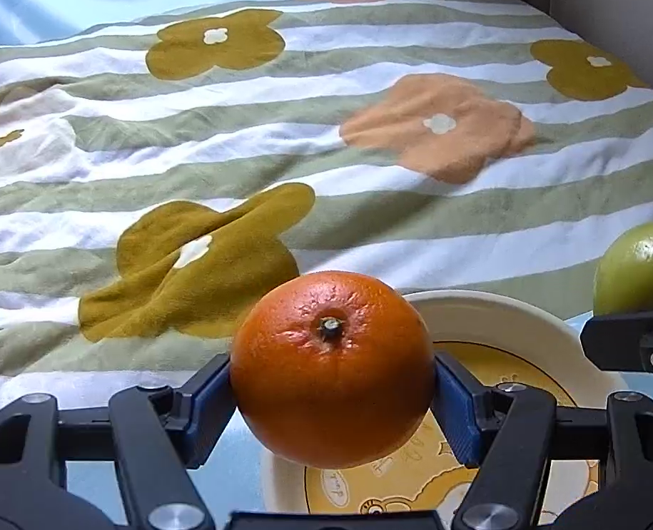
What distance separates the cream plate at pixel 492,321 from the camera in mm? 302 mm
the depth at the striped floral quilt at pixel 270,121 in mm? 785 mm
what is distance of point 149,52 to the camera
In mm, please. 918 mm
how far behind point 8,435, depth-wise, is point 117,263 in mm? 542 mm
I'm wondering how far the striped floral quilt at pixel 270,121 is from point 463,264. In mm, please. 374 mm
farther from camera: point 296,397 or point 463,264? point 463,264
